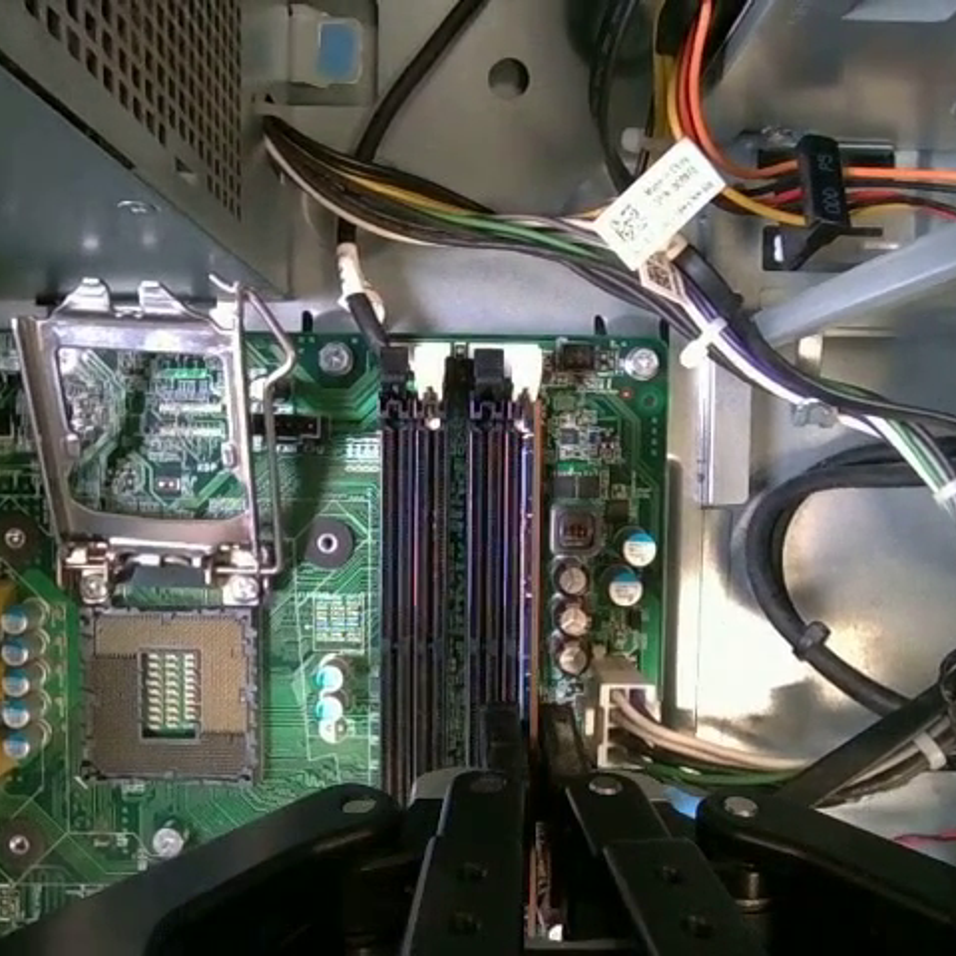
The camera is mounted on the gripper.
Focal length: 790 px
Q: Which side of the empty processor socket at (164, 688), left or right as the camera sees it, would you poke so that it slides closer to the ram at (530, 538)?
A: left
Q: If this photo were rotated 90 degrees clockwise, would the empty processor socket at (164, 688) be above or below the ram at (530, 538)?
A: above
